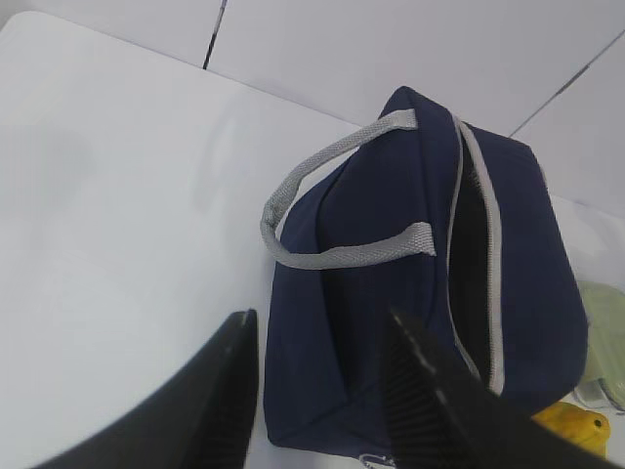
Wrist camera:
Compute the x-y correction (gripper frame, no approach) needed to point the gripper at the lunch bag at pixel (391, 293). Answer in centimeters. Go 4.1 centimeters right and 6.2 centimeters down.
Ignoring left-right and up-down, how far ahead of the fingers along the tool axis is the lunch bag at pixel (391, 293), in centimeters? Something like 14.1 centimeters.
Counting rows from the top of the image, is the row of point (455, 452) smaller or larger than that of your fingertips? The row number is larger for point (455, 452).
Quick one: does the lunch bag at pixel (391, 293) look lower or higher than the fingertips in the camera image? In the camera image, the lunch bag at pixel (391, 293) appears higher than the fingertips.
